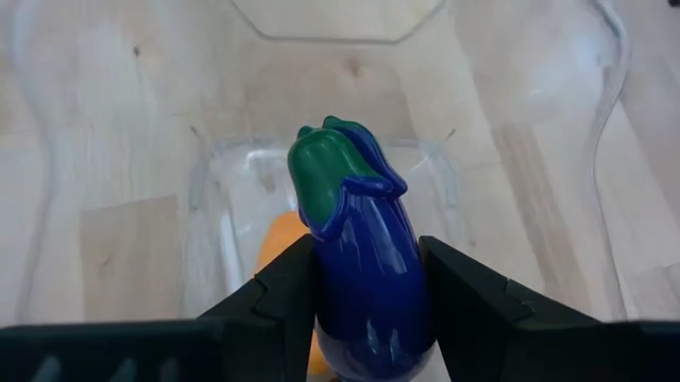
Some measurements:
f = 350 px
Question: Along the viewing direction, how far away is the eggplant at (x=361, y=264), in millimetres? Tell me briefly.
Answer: The z-distance from the camera to the eggplant at (x=361, y=264) is 87 mm.

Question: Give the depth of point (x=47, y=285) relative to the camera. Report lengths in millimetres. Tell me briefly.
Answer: From the viewpoint of this photo, point (x=47, y=285) is 166 mm away.

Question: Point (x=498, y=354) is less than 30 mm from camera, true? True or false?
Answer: false

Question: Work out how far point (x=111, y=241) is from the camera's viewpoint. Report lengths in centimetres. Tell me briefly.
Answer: The range from the camera to point (x=111, y=241) is 17.4 cm.

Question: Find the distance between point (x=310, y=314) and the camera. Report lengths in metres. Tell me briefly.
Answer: The camera sees point (x=310, y=314) at a depth of 0.084 m.

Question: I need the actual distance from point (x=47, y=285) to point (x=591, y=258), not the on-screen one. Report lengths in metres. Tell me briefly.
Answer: The distance from point (x=47, y=285) to point (x=591, y=258) is 0.285 m.

